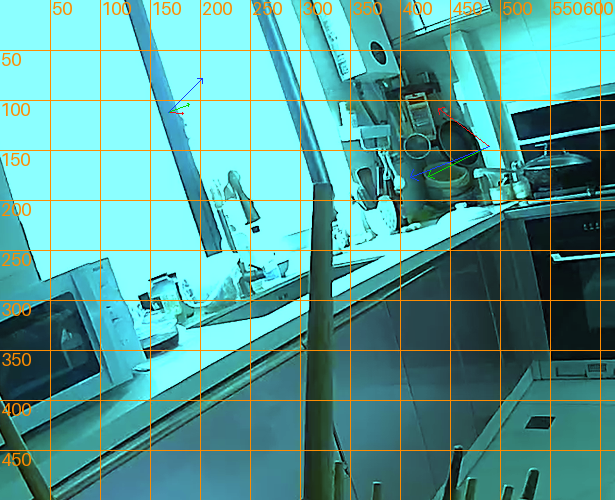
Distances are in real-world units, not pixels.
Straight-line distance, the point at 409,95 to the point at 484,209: 0.8 metres.
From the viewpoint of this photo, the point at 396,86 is 2.7 metres away.
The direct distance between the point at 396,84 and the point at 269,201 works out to 1.0 metres.
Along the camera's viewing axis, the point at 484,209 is 2.2 metres out.
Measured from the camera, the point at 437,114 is 2.7 metres away.
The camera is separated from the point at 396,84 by 2.7 metres.
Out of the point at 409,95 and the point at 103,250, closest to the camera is the point at 103,250.
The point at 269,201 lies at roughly 2.2 metres from the camera.
